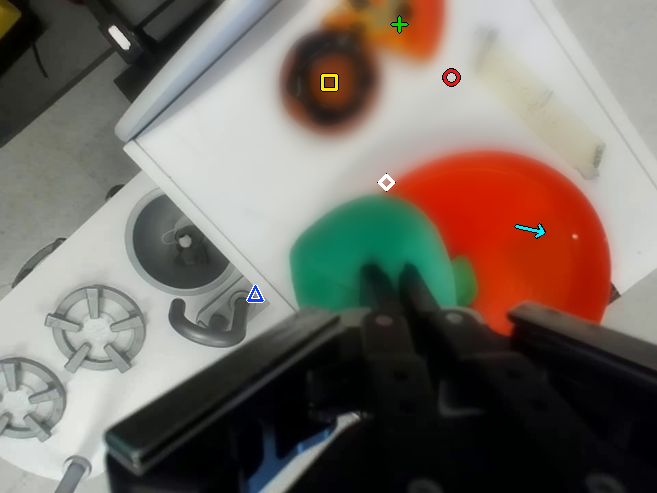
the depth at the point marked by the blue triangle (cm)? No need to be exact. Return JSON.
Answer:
{"answer_cm": 72}
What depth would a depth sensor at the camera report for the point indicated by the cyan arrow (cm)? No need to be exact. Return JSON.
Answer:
{"answer_cm": 34}
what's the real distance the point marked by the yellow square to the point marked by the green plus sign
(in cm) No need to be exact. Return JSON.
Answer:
{"answer_cm": 5}
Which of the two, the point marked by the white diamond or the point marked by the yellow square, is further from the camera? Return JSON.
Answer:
{"answer": "point marked by the white diamond"}
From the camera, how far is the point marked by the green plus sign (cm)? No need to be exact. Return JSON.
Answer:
{"answer_cm": 29}
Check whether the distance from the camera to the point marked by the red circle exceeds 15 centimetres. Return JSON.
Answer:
{"answer": true}
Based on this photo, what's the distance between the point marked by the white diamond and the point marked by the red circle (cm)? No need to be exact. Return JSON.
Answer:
{"answer_cm": 8}
